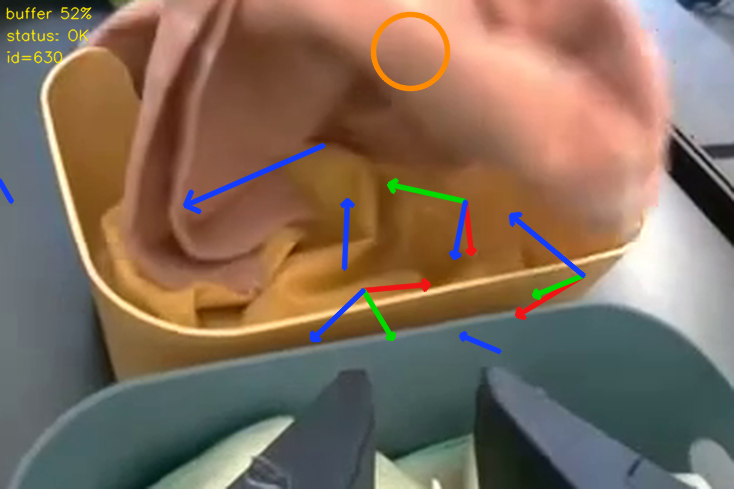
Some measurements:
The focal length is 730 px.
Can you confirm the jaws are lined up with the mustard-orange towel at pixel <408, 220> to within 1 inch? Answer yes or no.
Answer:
No
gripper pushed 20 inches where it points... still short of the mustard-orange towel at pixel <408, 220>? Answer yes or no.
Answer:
No
